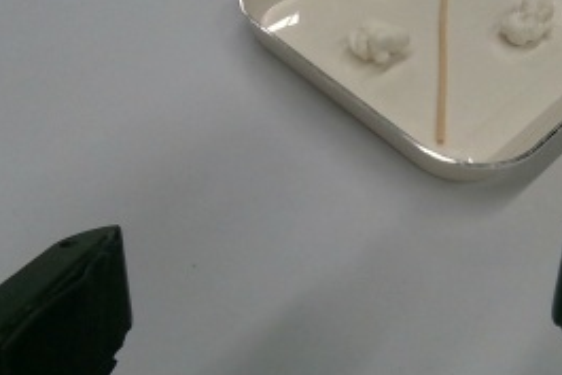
Nudging the white tray @ (522, 90) so it sits further from the image's vertical centre line means moving it which way, right or left?

right

If a loop walks image rows from top to bottom, which of the thin wooden skewer @ (440, 113) or the white cotton wad @ (378, 39) does it hit last?

the thin wooden skewer

A person stands in front of the camera, facing it. Which of their hands, right or left, is nearer to the white tray @ (522, 90)?

left

Assuming grippers parked at each side edge of the image and the closer one picks things up, will the right gripper pick up the white cotton wad @ (378, 39)?

yes

